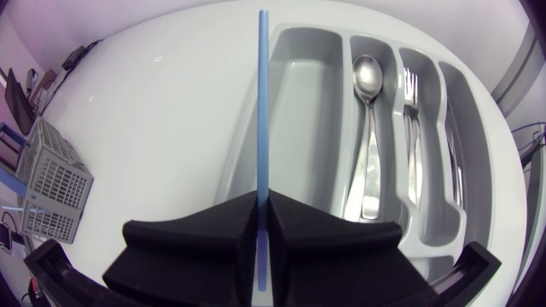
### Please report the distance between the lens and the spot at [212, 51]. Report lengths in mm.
306

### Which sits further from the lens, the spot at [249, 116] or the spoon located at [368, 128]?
spoon located at [368, 128]

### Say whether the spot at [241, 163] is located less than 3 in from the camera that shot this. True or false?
False.

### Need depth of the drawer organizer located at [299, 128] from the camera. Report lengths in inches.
8.2

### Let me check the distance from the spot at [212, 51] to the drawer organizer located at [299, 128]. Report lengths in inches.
8.6

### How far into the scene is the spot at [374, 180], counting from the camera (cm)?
16.6

